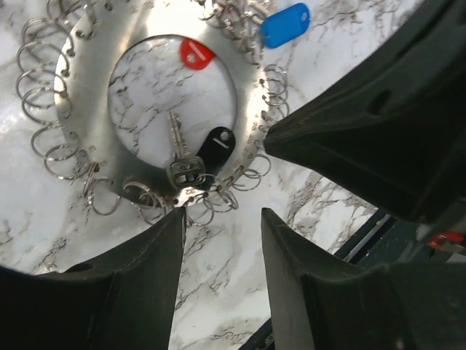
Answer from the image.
Query: To widen the gap between the blue tag seen at 288,23 and the red tag seen at 196,56 by nudging only the red tag seen at 196,56, which side of the red tag seen at 196,56 do you touch, left or right, in the camera's view? Format: JSON
Result: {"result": "right"}
Query: Would a rule saying the gripper must be to the right of the blue tag seen at 288,23, in the camera's view, be satisfied? Format: JSON
Result: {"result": "no"}
